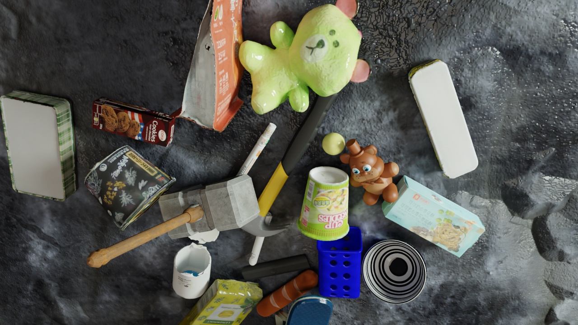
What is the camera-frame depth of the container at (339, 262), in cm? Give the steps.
Edges: (350, 226), (350, 298)
Actual span parallel to the image plane ≈ 14.1 cm
Span in the image = 298 - 226 = 72 px
Focal length ≈ 410 px
Depth = focal length · actual span / span in the image = 410 · 14.1 / 72 = 80.3 cm
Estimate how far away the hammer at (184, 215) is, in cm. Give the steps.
Edges: (89, 255), (259, 209)
Actual span parallel to the image plane ≈ 28.0 cm
Span in the image = √((259 - 89)² + (255 - 209)²) = 176 px
Depth = focal length · actual span / span in the image = 410 · 28.0 / 176 = 65.2 cm
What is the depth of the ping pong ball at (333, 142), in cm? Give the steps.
Edges: (321, 143), (345, 143)
Actual span parallel to the image plane ≈ 4.2 cm
Span in the image = 345 - 321 = 24 px
Depth = focal length · actual span / span in the image = 410 · 4.2 / 24 = 71.8 cm
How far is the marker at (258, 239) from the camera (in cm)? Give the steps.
Edges: (268, 215), (250, 265)
Actual span parallel to the image plane ≈ 10.9 cm
Span in the image = √((268 - 250)² + (265 - 215)²) = 53 px
Depth = focal length · actual span / span in the image = 410 · 10.9 / 53 = 84.3 cm
